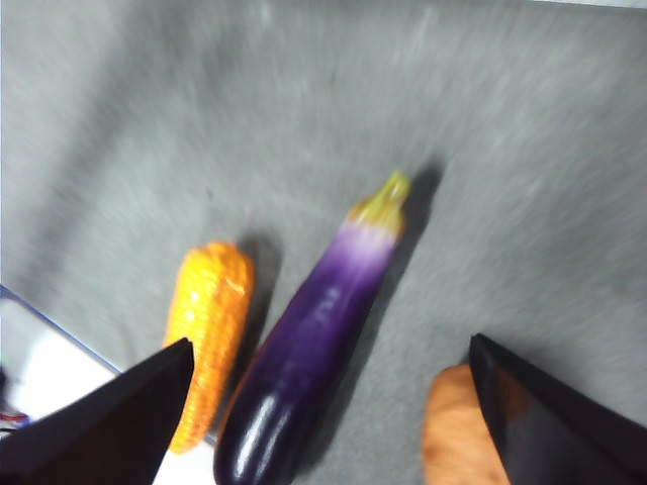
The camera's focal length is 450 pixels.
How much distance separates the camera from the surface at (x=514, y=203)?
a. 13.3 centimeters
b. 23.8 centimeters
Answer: b.
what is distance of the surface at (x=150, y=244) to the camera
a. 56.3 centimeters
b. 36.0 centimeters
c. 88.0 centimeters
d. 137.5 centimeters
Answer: b.
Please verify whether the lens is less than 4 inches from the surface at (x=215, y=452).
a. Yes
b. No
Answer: b.
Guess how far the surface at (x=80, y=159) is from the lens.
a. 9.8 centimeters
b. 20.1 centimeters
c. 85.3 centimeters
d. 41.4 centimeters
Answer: d.
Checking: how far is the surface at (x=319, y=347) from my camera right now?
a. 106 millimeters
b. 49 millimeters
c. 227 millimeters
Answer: c.
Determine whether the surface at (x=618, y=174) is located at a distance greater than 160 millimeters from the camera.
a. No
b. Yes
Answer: b.
